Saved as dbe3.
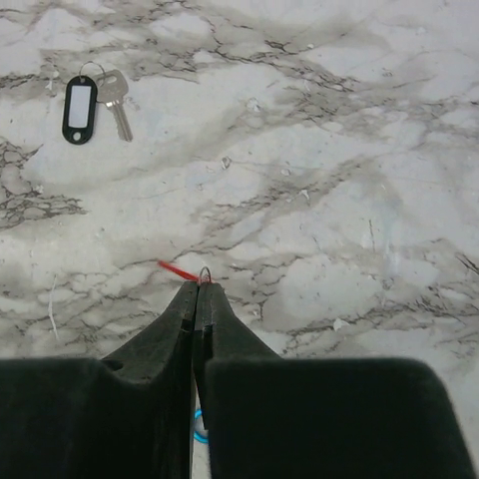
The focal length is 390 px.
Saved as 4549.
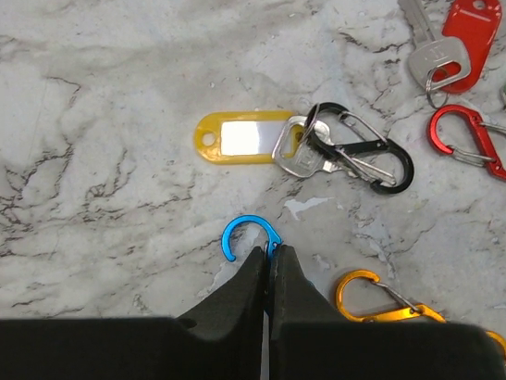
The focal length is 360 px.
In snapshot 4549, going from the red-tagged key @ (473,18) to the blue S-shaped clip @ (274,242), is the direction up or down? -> Down.
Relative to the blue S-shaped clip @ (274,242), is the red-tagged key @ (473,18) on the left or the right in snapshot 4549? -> Right.
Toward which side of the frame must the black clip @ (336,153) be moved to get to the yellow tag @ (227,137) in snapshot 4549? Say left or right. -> Left.
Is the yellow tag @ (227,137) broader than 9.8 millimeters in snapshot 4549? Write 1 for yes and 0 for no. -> 1
